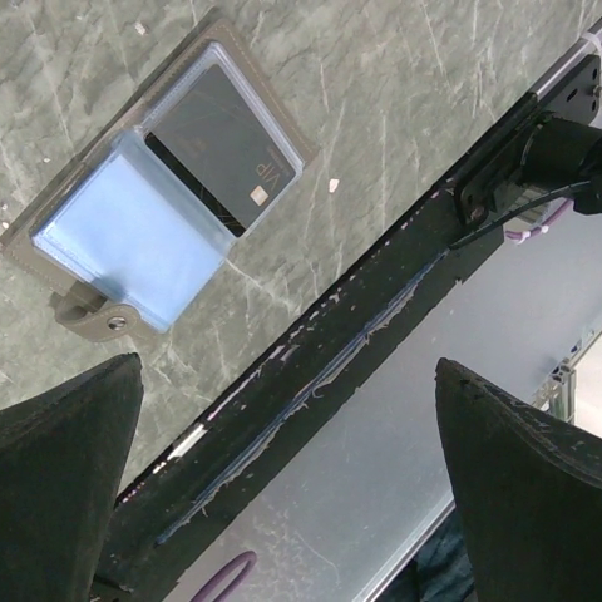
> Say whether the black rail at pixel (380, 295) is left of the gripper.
No.
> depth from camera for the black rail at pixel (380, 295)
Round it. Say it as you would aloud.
Eighteen inches.
